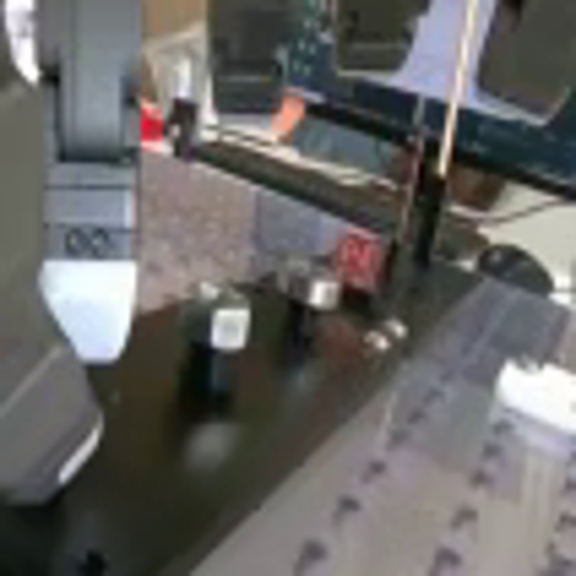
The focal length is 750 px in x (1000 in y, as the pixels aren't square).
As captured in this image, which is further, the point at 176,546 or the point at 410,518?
the point at 410,518

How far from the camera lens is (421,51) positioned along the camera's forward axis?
1.20 metres

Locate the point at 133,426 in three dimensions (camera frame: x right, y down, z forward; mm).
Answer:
(-36, 25, 172)

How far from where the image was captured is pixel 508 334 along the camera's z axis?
38.7 cm

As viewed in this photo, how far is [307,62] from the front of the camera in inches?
50.79

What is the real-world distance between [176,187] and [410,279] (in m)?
0.18

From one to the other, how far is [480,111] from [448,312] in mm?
839

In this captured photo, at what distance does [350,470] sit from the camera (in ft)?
0.66

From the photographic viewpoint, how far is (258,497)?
0.555ft

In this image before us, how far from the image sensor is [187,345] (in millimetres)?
208

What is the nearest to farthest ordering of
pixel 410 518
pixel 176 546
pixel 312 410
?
pixel 176 546
pixel 410 518
pixel 312 410

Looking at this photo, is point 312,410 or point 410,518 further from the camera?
point 312,410

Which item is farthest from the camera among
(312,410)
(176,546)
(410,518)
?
(312,410)

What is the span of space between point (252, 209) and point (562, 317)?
7.81 inches

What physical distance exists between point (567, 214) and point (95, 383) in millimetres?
1163

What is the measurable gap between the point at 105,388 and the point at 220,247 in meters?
0.20

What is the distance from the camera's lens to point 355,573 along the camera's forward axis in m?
0.16

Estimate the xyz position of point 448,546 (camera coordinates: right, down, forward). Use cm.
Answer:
(3.8, 4.7, 18.2)

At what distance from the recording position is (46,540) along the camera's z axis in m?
0.13

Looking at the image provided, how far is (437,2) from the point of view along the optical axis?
1192 mm

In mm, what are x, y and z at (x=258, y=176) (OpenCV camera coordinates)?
(-46, -121, 1094)

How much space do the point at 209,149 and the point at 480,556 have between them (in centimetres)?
105.2
